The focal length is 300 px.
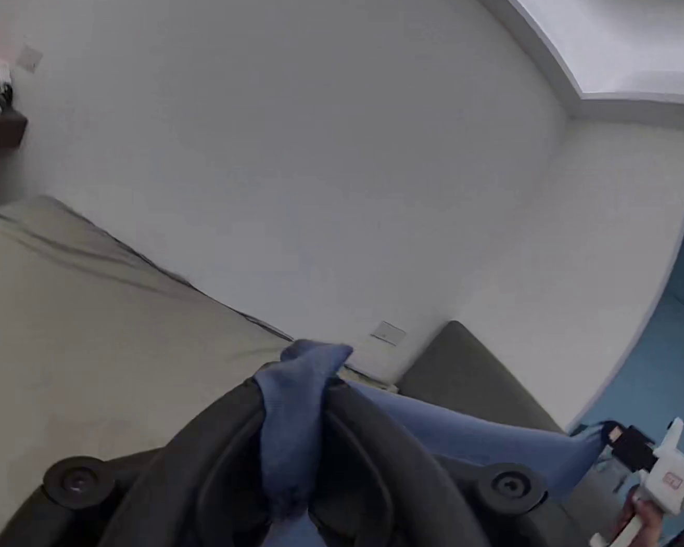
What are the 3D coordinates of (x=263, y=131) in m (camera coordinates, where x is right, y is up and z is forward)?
(-0.278, 0.513, 0.958)

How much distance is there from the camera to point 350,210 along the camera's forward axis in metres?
1.156

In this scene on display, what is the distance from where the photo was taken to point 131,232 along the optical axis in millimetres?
977

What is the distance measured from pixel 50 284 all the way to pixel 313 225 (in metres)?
0.957

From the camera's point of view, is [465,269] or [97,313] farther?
[465,269]

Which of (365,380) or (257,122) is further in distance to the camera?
(365,380)

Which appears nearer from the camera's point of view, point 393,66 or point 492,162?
point 393,66

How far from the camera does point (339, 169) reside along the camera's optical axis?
1080mm

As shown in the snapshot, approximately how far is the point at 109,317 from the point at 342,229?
903 millimetres

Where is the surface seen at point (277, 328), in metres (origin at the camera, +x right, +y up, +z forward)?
(-0.283, -0.253, 1.296)

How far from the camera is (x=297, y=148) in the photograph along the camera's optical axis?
3.326ft

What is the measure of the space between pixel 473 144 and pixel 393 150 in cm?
40.2

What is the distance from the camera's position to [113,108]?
76.6 cm

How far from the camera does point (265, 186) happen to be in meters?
1.042

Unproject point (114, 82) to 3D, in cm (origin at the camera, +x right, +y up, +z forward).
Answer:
(-84.7, 71.4, 72.4)

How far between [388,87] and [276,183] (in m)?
0.587

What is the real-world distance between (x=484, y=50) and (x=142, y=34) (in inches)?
57.79

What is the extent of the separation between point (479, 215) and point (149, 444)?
1.491 metres

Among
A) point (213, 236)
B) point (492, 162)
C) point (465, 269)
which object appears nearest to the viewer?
point (213, 236)

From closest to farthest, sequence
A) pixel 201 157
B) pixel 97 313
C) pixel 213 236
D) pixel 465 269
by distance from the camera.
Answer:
pixel 97 313, pixel 201 157, pixel 213 236, pixel 465 269

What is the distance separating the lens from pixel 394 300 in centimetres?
137.4

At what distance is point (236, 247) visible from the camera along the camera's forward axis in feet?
3.630

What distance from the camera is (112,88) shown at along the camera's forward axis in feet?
2.398
